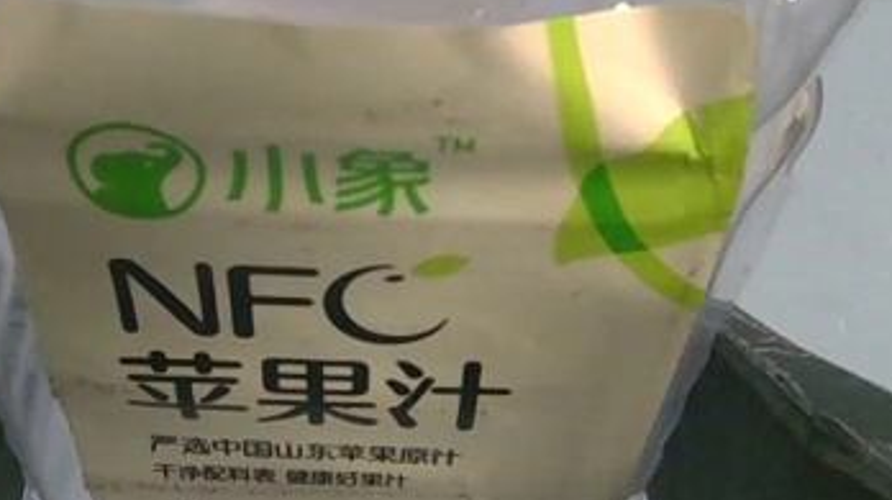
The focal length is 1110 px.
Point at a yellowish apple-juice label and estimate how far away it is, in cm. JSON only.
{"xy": [367, 232], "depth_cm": 8.3}
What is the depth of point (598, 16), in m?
0.07
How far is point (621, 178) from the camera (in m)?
0.08
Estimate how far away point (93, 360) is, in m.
0.09
